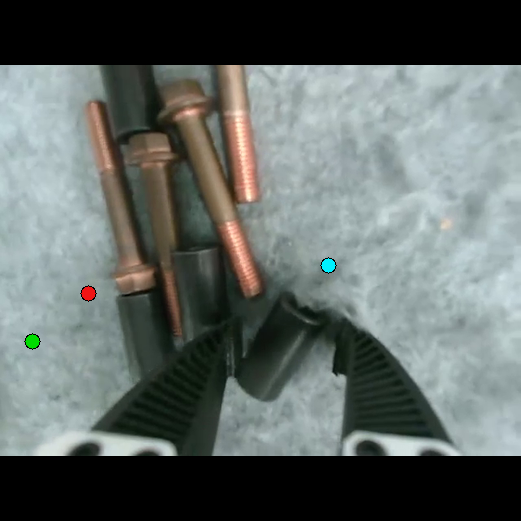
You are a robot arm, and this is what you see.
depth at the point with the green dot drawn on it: 17.5 cm.
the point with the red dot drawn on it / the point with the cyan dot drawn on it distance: 10.6 cm.
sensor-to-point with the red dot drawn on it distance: 16.0 cm.
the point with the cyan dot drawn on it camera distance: 12.2 cm.
